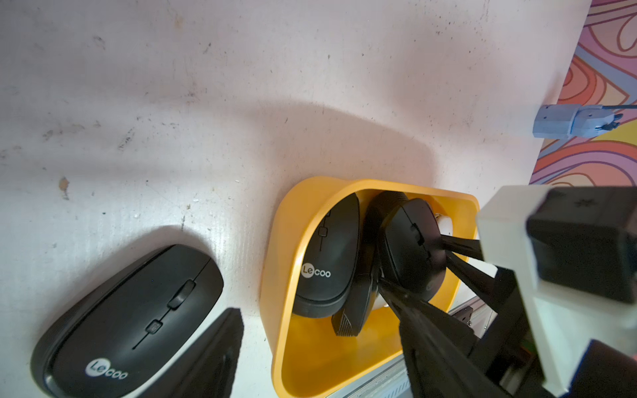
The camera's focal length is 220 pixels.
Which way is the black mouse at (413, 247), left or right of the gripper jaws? right
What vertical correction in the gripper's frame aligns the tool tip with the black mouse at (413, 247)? down: 3.9 cm
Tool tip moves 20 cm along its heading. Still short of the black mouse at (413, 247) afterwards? no
